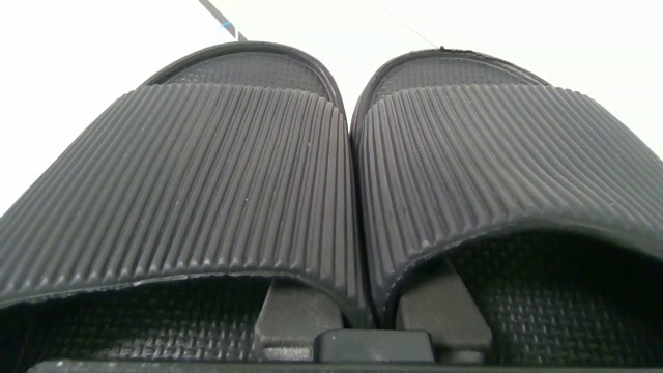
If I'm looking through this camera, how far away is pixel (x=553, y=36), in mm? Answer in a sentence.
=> Pixel (x=553, y=36) appears at a camera distance of 370 mm.
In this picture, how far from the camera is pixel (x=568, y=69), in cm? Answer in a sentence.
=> Pixel (x=568, y=69) is at a depth of 36.1 cm.
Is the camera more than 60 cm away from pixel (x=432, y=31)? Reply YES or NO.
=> NO
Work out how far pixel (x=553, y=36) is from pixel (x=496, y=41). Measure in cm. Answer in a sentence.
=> Measured in 3D, the distance from pixel (x=553, y=36) to pixel (x=496, y=41) is 6.8 cm.
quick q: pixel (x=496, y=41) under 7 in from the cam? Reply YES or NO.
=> NO
